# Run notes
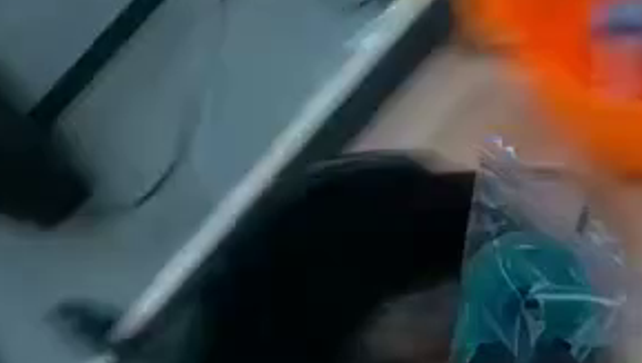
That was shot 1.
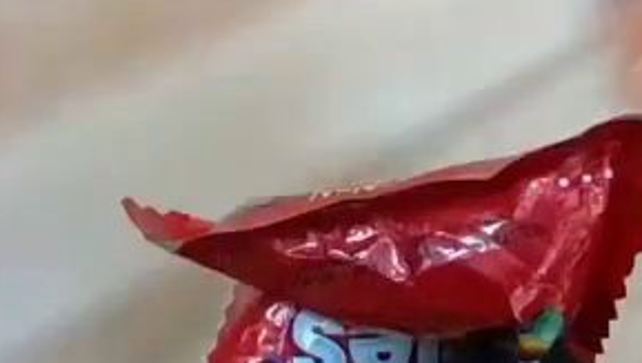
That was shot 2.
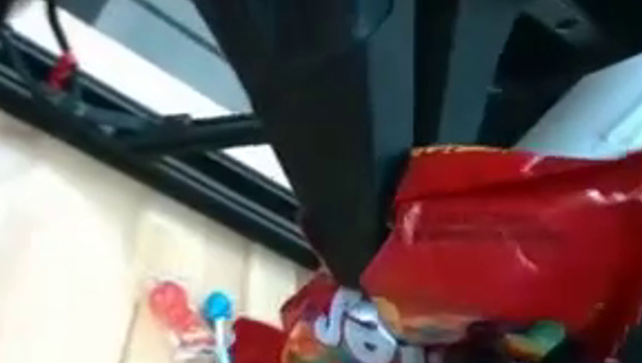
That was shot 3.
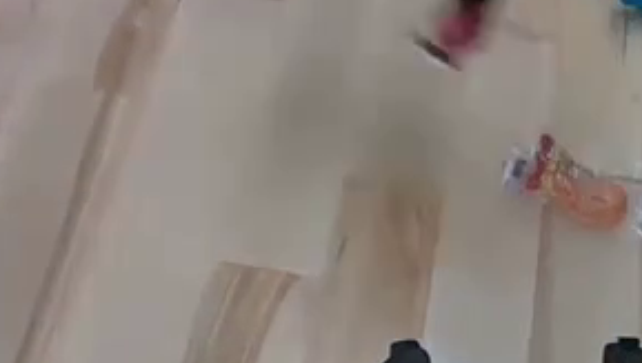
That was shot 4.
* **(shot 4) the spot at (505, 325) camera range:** 1 foot
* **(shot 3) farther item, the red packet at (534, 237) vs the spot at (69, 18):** the spot at (69, 18)
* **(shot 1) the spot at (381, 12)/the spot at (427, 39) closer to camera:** the spot at (427, 39)
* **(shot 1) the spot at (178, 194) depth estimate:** 5 feet
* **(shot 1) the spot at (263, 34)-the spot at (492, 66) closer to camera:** the spot at (492, 66)
